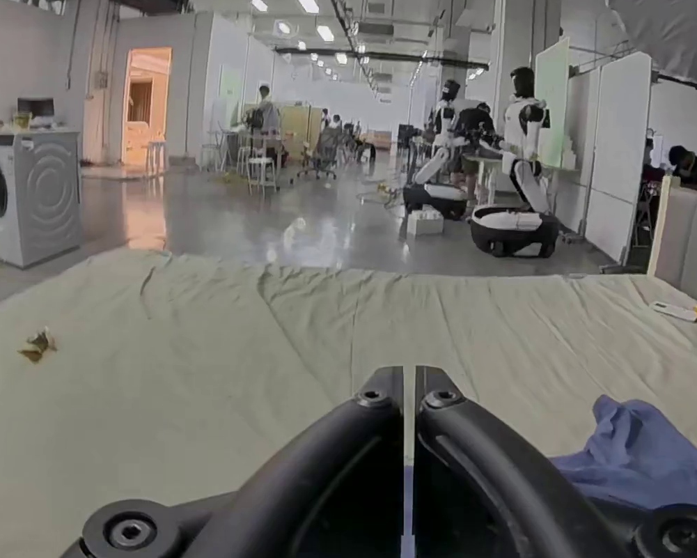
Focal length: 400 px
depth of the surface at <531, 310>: 99.9 centimetres.
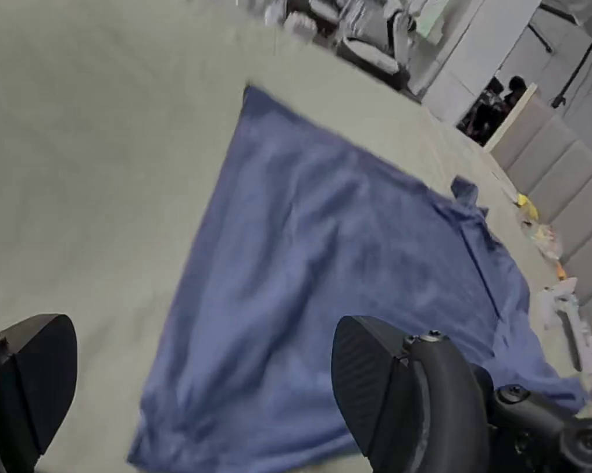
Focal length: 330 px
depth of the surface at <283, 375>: 25.1 centimetres.
